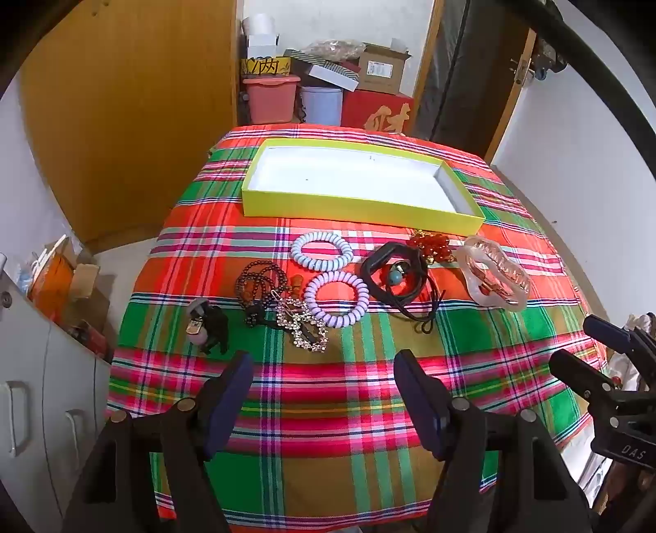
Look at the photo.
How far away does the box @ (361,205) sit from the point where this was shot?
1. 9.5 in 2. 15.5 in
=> 1. 9.5 in
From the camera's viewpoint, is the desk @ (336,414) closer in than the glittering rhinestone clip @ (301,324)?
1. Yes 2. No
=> 1. Yes
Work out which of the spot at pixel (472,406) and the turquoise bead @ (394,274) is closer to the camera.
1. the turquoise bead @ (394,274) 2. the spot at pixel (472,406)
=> 2. the spot at pixel (472,406)
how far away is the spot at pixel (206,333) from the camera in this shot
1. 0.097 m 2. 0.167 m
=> 2. 0.167 m
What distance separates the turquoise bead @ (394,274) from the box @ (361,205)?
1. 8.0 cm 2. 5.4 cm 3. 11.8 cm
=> 1. 8.0 cm
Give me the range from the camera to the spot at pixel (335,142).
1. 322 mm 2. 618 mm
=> 1. 322 mm
